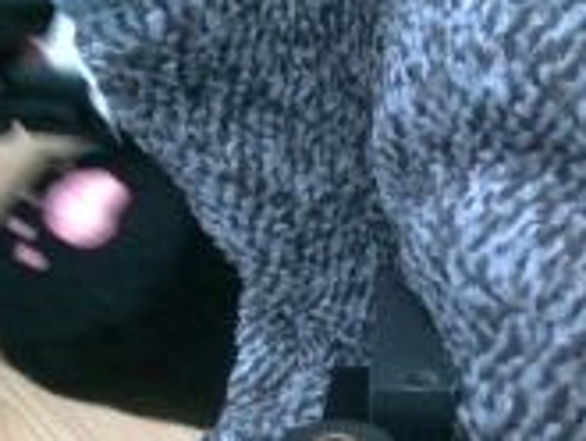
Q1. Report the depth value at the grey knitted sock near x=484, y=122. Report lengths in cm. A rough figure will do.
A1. roughly 8cm

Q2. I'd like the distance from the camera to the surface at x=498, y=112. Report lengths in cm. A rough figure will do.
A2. roughly 8cm

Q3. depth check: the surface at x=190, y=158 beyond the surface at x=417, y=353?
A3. yes

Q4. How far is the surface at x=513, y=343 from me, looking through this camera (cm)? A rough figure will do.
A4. roughly 7cm

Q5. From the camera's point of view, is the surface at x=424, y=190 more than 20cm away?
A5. no

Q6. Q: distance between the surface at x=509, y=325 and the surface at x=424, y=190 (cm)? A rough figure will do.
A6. roughly 2cm

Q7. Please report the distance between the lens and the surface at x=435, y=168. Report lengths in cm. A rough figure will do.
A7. roughly 8cm

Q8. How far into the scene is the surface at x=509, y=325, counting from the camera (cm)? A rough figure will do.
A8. roughly 7cm

